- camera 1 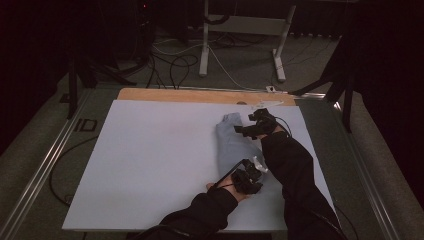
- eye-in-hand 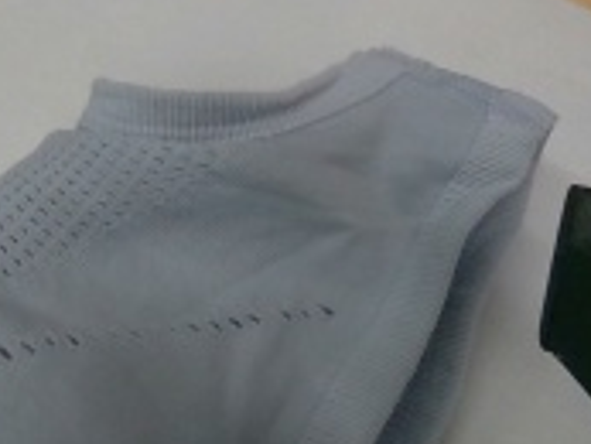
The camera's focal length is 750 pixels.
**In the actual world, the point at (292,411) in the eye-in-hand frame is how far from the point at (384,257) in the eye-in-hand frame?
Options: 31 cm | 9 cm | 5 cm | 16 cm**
5 cm

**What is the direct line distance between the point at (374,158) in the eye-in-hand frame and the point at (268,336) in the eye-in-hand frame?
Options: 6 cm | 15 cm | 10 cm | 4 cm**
6 cm

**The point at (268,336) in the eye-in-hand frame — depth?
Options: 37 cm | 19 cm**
19 cm

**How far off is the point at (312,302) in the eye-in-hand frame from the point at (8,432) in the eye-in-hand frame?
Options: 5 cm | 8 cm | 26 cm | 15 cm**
8 cm

